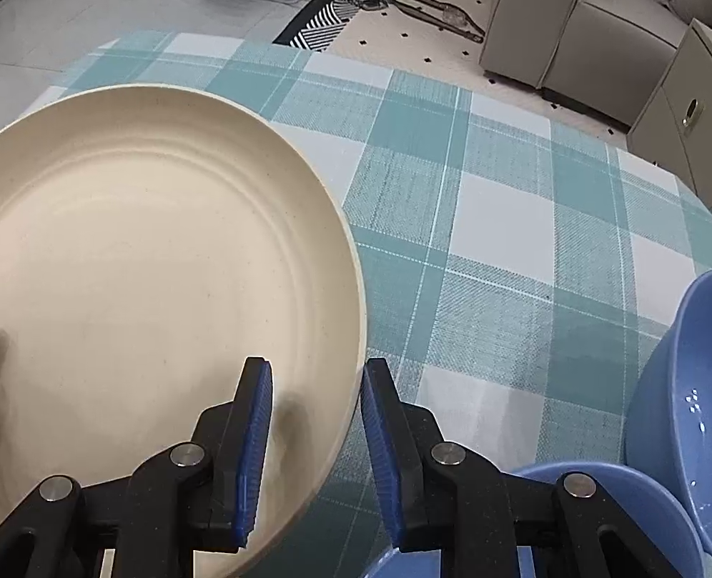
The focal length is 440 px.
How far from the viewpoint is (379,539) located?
0.193 meters

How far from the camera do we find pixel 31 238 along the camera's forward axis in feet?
0.495

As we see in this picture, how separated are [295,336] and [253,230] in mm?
45

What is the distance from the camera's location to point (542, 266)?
27.9 centimetres

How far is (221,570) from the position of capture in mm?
101

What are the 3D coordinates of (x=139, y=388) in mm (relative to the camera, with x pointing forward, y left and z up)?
(146, 79, -38)

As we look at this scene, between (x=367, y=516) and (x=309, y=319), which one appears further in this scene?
(x=367, y=516)

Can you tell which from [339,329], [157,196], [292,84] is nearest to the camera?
[339,329]

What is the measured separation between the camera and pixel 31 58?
42.13 inches

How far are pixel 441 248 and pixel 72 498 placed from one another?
0.818 feet

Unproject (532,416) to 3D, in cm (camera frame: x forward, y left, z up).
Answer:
(23.0, -10.2, -7.3)

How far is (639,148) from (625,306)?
30.65 inches

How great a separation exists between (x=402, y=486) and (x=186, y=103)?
0.161 m

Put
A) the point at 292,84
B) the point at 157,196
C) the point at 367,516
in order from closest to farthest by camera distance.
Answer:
the point at 157,196
the point at 367,516
the point at 292,84

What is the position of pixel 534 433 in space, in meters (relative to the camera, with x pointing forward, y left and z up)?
(0.225, -0.102, -0.082)

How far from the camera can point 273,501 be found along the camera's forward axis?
0.123 metres

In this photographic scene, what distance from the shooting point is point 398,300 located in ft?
0.842

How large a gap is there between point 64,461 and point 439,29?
4.853ft

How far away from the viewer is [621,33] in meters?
0.799

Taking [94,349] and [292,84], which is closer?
[94,349]

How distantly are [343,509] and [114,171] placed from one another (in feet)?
0.629

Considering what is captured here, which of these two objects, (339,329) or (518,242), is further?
(518,242)

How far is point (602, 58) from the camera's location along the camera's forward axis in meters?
0.888
